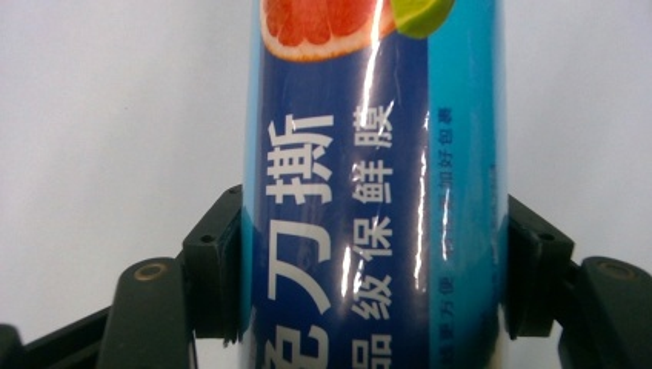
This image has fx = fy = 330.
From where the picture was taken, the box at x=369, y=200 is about 2 inches away.
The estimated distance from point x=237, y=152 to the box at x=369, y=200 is 4 inches.
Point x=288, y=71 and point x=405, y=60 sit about 1 inch from each other.
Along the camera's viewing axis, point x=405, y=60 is 2 inches out.
